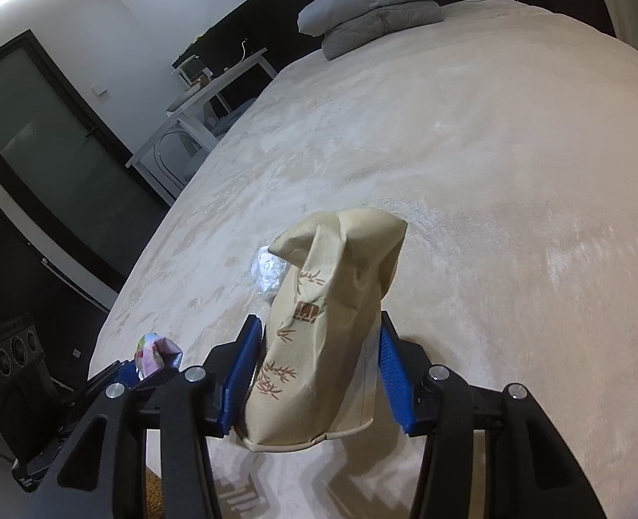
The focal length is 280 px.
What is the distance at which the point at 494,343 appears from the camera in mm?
158

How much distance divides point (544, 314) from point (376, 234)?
6.12 inches

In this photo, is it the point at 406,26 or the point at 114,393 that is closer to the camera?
the point at 114,393

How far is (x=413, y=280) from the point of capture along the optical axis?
22.7 centimetres

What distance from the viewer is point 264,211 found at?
16.68 inches

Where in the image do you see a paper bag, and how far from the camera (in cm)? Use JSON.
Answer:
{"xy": [327, 338], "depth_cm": 8.1}

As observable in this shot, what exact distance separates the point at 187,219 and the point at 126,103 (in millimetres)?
1418

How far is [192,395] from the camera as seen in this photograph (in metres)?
0.067

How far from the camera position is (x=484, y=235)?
0.688 ft

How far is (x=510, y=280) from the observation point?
0.176 meters

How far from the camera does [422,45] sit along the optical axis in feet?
1.986

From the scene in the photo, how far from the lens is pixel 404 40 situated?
73.5 cm

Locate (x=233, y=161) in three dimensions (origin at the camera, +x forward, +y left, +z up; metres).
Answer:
(0.701, 0.230, 0.265)

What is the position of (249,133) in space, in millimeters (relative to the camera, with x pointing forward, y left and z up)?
(809, 221, 401)

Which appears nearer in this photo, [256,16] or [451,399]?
[451,399]

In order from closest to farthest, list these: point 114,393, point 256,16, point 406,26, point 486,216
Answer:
1. point 114,393
2. point 486,216
3. point 406,26
4. point 256,16

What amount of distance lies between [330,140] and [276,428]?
45.2 cm

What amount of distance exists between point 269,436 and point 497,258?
0.206 metres
